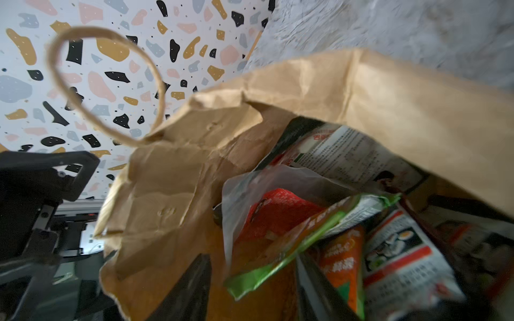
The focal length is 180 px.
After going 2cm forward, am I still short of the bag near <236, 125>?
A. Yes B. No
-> A
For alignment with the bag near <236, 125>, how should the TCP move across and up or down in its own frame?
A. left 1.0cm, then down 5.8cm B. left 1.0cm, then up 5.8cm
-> B
